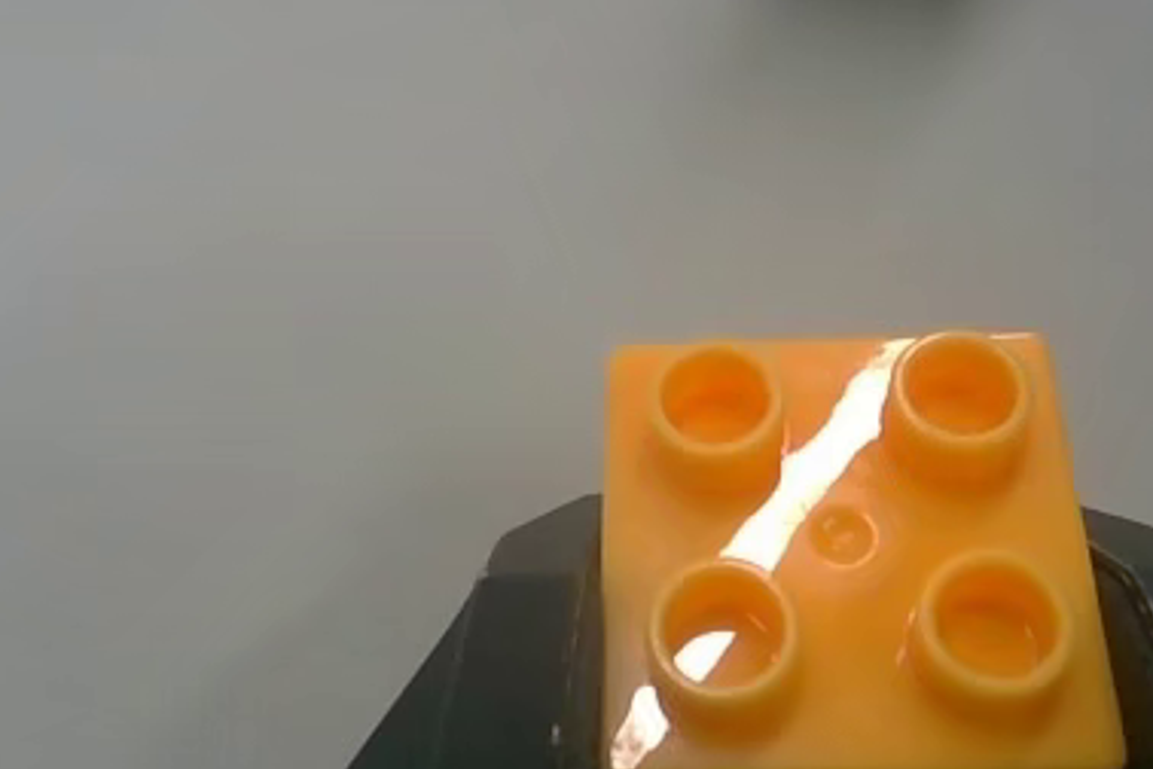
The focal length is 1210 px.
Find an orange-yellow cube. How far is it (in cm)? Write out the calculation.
Pixel: (855, 669)
Opposite edges: (606, 620), (1094, 602)
Size in the image = √((1094 − 606)² + (620 − 602)²) = 488 px
Physical size ≈ 3.2 cm
Depth = focal length × physical size ÷ size in the image = 1210 × 3.2 ÷ 488 = 7.9 cm
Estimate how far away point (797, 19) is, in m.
0.147
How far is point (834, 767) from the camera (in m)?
0.073
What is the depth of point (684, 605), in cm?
7.5
